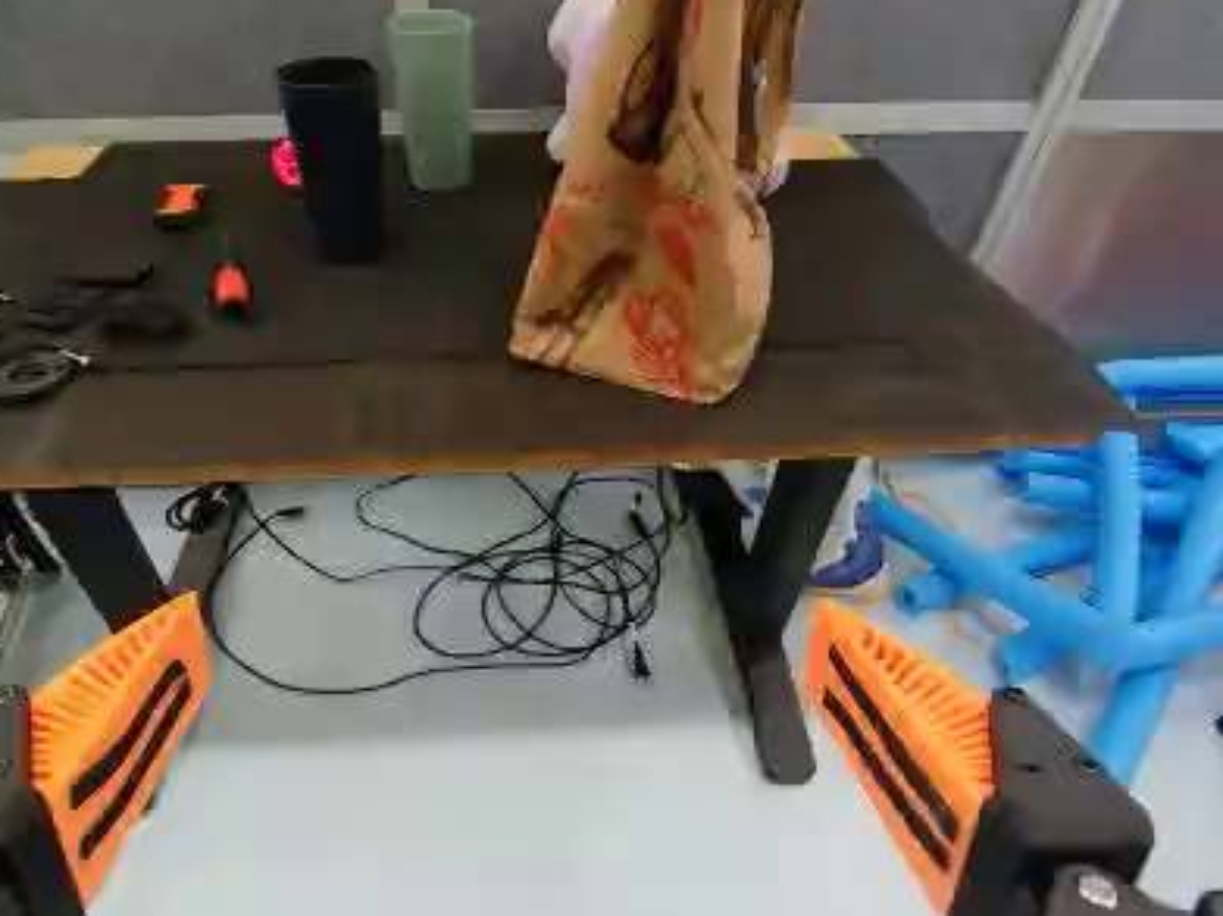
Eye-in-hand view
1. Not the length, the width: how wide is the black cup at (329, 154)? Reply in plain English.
0.079 m
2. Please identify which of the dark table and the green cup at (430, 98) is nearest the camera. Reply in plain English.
Should be the dark table.
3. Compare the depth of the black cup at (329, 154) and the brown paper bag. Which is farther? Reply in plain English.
The black cup is further away.
